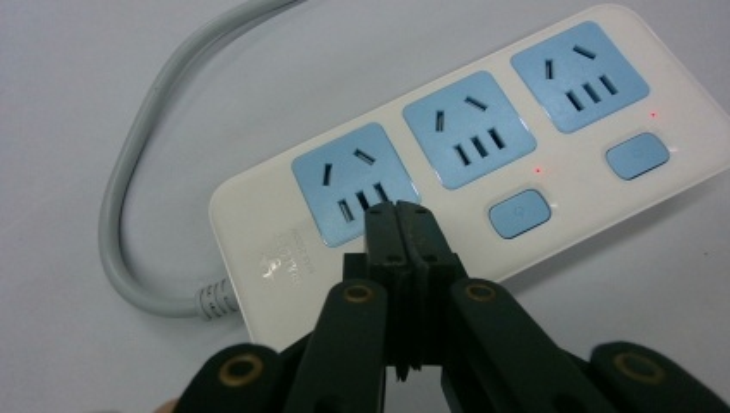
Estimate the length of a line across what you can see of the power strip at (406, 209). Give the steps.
Real span ~ 16.4 cm
Opposite edges: (236, 290), (690, 75)
Apparent span = sqrt((690 - 236)**2 + (290 - 75)**2) = 502 px
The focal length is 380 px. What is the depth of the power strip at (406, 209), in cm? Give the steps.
Distance from the camera = focal length * real span / apparent span = 380 * 16.4 / 502 = 12.4 cm
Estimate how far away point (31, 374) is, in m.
0.148
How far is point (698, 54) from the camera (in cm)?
15.6
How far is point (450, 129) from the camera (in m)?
0.125
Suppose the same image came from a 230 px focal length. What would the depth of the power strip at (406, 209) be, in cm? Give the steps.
Distance from the camera = focal length * real span / apparent span = 230 * 16.4 / 502 = 7.5 cm
